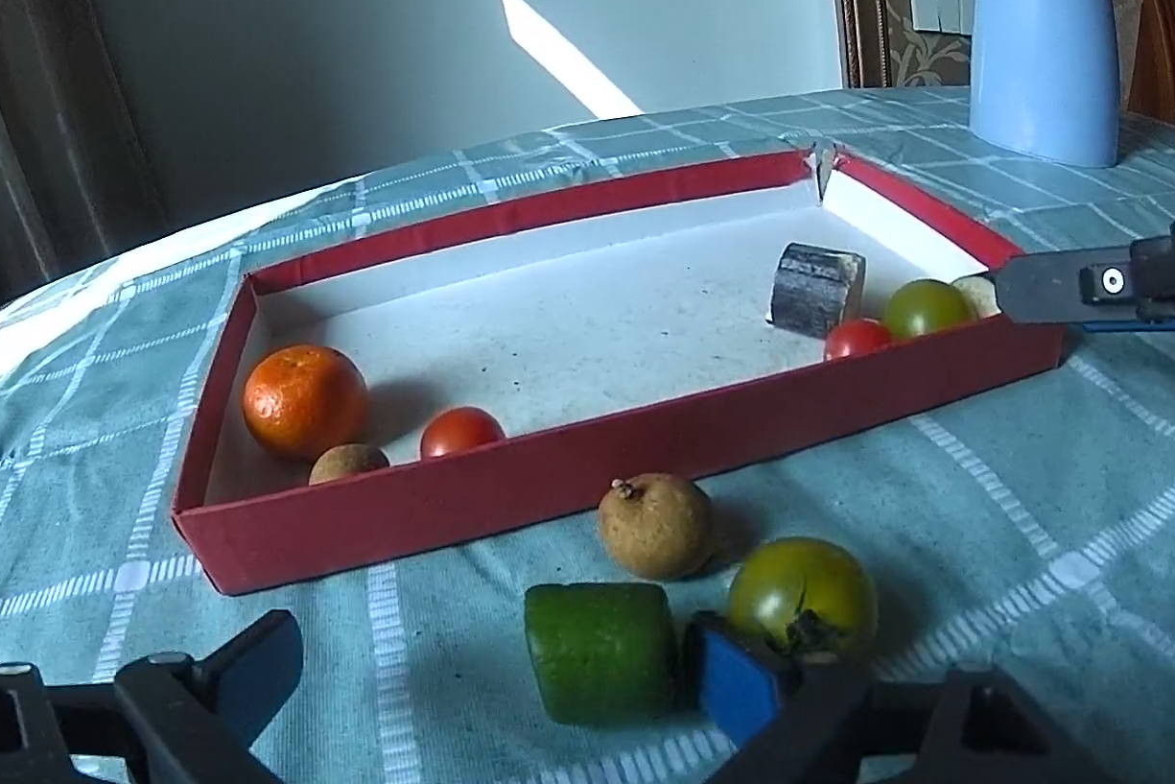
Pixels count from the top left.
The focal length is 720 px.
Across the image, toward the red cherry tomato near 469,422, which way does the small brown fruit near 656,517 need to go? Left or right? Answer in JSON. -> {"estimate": "left"}
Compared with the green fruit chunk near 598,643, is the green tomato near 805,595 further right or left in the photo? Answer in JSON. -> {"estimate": "right"}
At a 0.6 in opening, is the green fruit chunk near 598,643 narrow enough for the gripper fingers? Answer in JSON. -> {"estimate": false}
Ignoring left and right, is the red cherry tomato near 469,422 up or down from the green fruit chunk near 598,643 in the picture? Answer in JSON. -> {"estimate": "up"}
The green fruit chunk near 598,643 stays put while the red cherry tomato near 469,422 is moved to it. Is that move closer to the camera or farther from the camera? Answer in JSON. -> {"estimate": "closer"}
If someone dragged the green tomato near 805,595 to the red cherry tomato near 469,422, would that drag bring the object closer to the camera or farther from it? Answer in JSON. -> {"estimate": "farther"}
